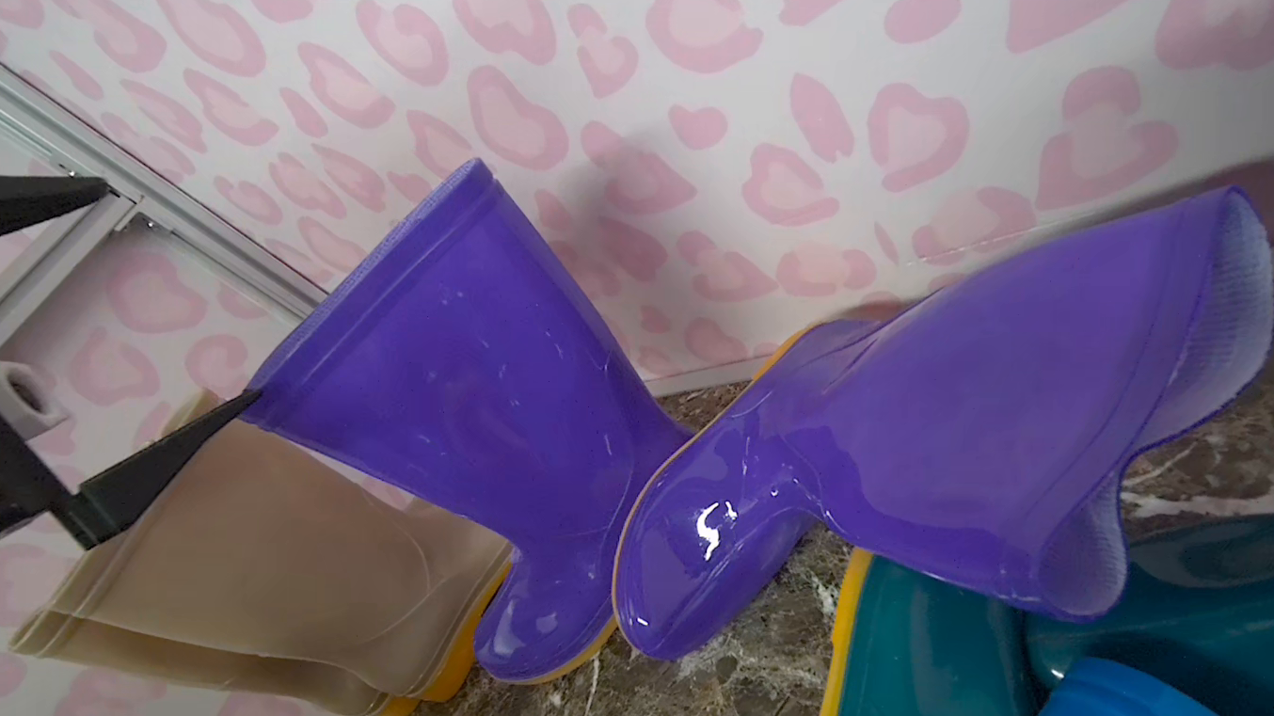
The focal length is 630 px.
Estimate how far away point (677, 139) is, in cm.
40.8
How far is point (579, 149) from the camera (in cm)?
43.6
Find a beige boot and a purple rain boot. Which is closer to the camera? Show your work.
Beige boot: at (278, 585), depth ≈ 44.6 cm
Purple rain boot: at (948, 428), depth ≈ 24.8 cm
Comparison: 24.8 < 44.6
Answer: purple rain boot
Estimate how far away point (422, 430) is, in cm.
34.6
